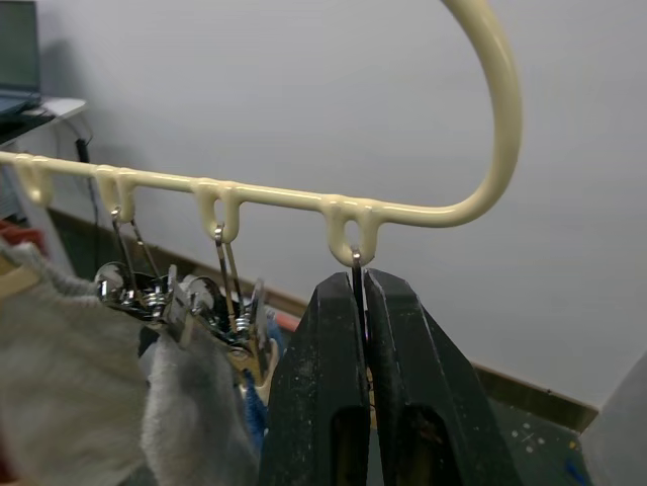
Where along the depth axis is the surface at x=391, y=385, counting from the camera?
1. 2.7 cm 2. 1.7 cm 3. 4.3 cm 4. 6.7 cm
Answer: 4
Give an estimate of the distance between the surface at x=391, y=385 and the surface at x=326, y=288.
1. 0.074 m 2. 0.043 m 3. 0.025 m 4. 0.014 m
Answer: 3
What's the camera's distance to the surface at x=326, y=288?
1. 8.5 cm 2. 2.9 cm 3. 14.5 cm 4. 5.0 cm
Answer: 1
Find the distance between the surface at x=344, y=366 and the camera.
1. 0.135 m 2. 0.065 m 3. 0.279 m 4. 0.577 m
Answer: 2
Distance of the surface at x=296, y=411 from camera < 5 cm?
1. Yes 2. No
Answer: 2
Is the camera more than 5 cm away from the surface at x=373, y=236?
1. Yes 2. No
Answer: 1
